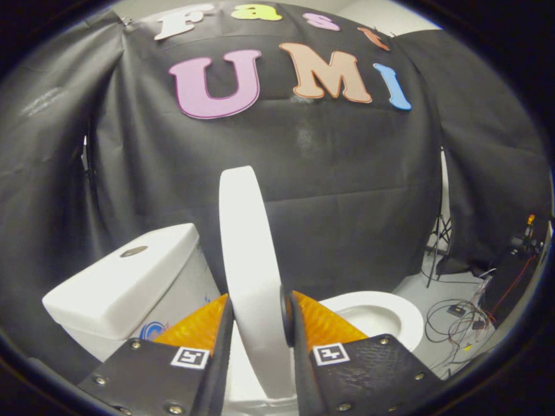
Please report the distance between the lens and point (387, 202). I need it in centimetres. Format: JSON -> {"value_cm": 73.6}
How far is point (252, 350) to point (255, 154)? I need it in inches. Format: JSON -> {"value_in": 24.4}
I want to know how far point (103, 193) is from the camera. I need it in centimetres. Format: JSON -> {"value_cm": 47.5}
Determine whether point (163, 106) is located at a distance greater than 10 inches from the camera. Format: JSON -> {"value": true}
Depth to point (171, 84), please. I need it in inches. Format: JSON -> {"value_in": 20.7}
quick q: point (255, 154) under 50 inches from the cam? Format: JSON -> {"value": true}
